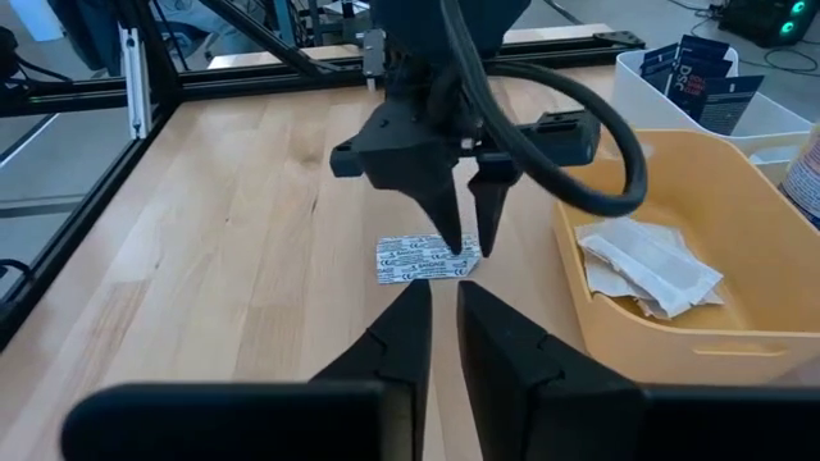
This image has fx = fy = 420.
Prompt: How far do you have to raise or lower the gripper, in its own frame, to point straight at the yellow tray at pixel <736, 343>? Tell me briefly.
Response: About 3.0 inches down.

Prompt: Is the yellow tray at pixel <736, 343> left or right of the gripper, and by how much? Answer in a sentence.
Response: It's 6.2 inches to the right.

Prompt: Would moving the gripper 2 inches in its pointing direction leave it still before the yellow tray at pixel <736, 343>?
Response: yes

